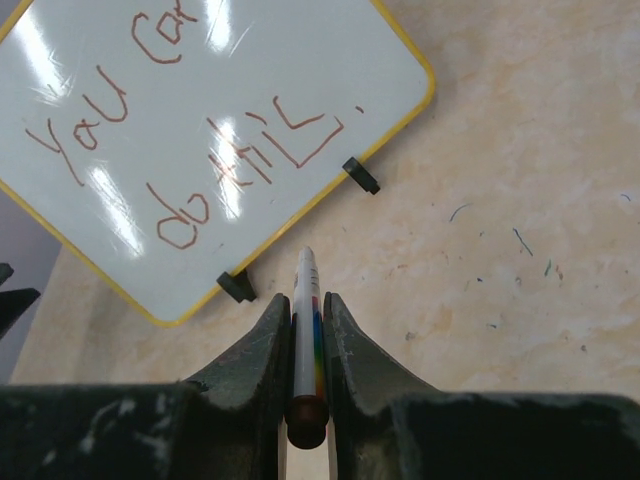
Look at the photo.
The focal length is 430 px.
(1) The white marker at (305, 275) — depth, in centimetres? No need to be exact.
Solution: 16 cm.
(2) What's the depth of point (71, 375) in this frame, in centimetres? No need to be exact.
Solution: 56 cm from the camera.
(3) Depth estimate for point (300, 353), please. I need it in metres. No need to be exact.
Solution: 0.11 m or so.
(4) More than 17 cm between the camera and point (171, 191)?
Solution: yes
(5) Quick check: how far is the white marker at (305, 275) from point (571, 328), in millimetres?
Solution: That's roughly 187 mm.
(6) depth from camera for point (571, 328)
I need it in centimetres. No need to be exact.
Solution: Roughly 26 cm.
